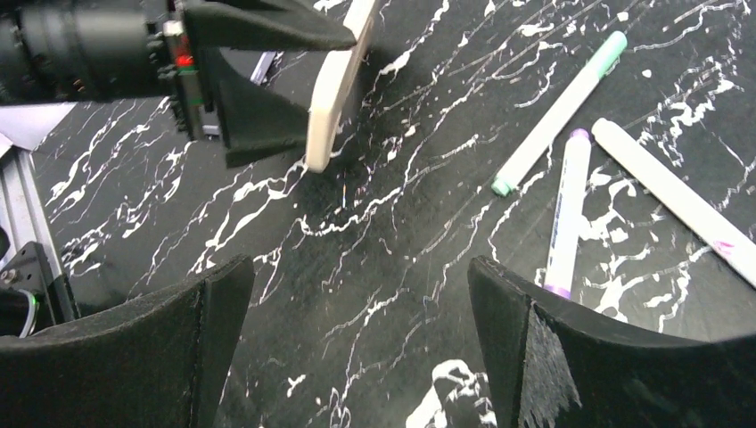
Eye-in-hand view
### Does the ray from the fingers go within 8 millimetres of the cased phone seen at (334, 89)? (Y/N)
N.

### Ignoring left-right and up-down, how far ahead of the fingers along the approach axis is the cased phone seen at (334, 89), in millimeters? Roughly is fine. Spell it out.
One hundred one millimetres.

